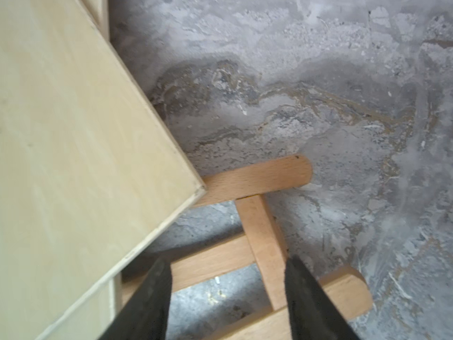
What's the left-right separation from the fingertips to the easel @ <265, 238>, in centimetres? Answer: 2.1 to the right
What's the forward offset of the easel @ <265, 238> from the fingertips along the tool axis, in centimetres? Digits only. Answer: 4.3
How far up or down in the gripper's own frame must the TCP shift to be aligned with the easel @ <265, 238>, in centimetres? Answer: 3.1 down
